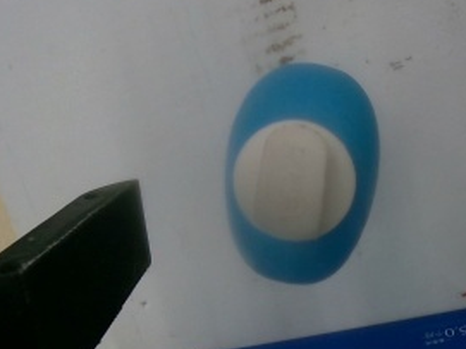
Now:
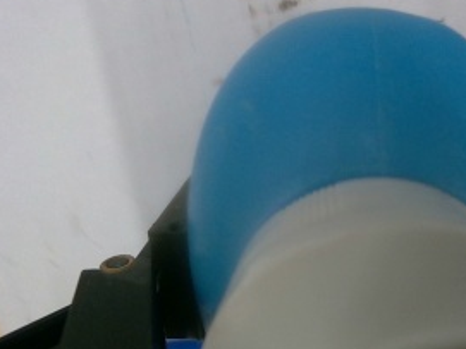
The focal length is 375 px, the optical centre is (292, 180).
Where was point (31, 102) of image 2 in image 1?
[90, 155]
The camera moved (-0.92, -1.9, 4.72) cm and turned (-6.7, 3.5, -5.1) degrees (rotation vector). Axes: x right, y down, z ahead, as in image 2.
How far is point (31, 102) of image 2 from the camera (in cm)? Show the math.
In image 1: (90, 155)
Lens distortion: small
With the camera's turn undone = (90, 155) rotated by (6.7, -3.5, 5.1) degrees = (61, 89)
Shift in x = 61 − 31 = 30 px
Pixels from centre = 61 − 292 = -231 px
Depth = (focal length × move right − pixels from centre × move ahead) / shift = (375 × (-0.92) − (-231) × 4.72) / 30 = (-345 − (-1090.32)) / 30 = 745.32 / 30 = 24.8 cm
